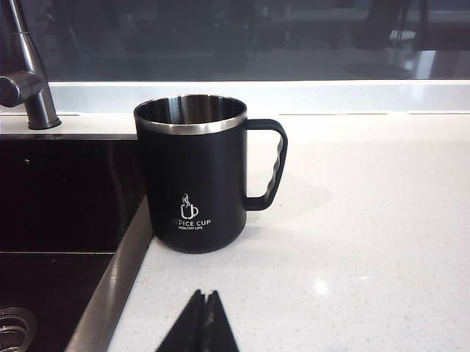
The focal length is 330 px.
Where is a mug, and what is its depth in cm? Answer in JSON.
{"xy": [193, 174], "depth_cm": 23.0}
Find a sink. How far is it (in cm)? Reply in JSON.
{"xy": [59, 194], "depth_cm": 50.2}
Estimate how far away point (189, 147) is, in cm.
22.0
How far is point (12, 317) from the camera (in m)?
0.408
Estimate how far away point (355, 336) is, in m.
0.200
